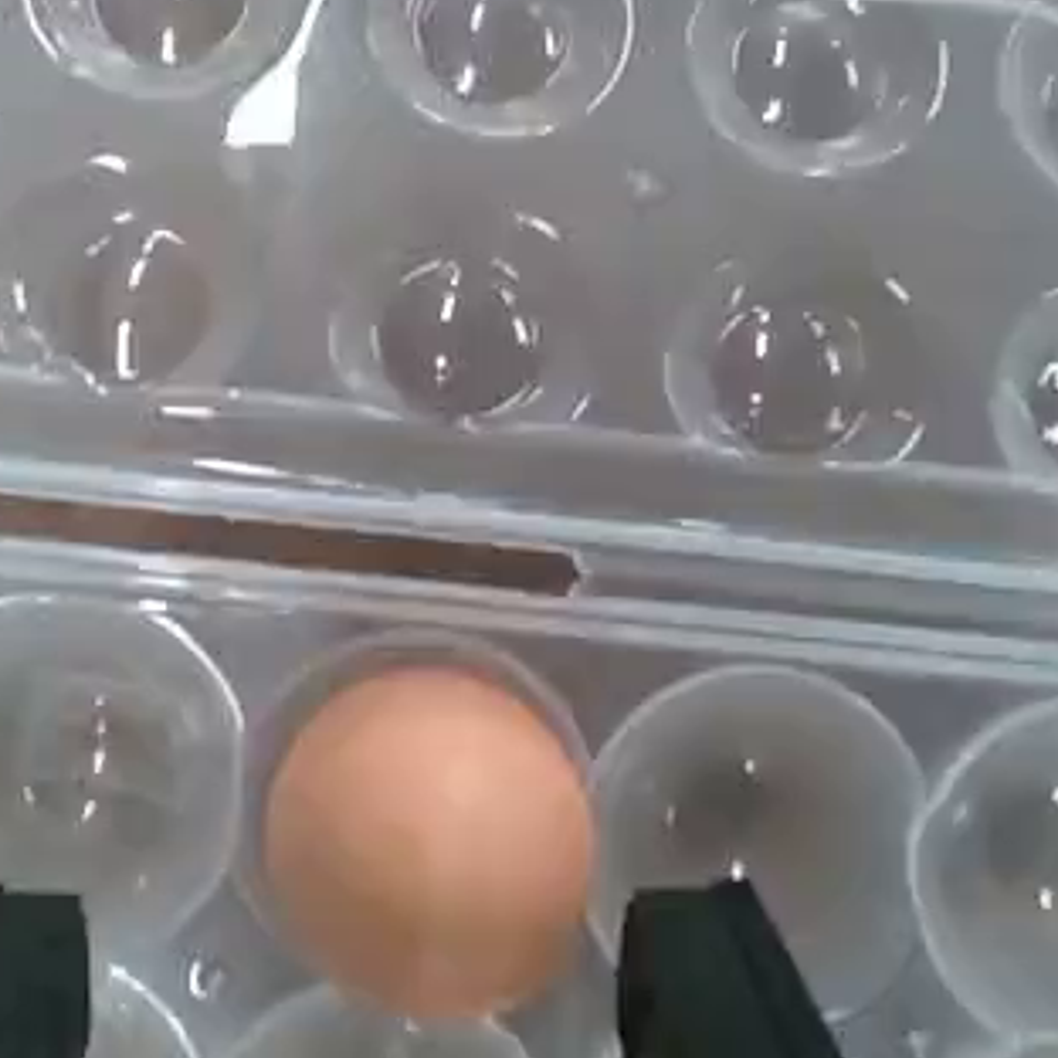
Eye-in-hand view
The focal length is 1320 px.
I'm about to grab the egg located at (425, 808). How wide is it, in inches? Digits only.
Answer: 1.6
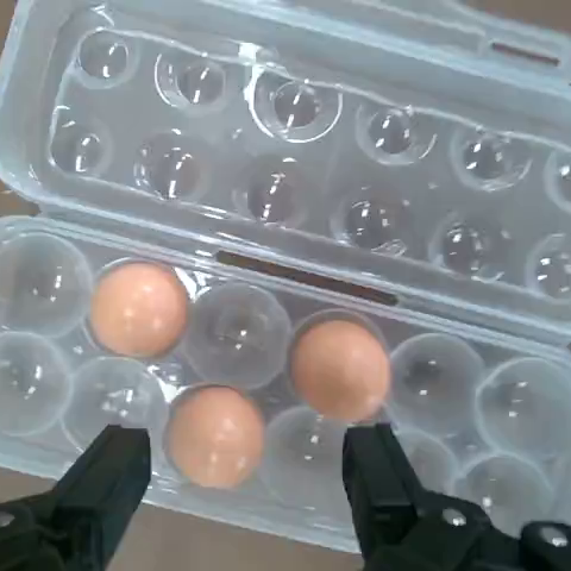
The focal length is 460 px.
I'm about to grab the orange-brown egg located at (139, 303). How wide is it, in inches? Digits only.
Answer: 1.6
